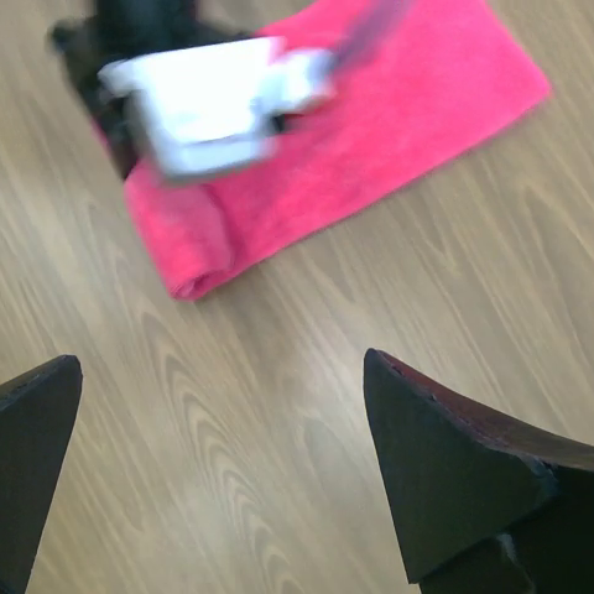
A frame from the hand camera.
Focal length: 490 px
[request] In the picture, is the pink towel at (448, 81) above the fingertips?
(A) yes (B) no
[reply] A
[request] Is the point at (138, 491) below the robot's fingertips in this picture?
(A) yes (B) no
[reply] A
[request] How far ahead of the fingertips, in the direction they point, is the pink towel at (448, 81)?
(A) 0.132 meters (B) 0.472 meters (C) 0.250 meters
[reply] C
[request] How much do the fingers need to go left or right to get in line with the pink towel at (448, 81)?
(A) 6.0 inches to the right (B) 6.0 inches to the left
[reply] A
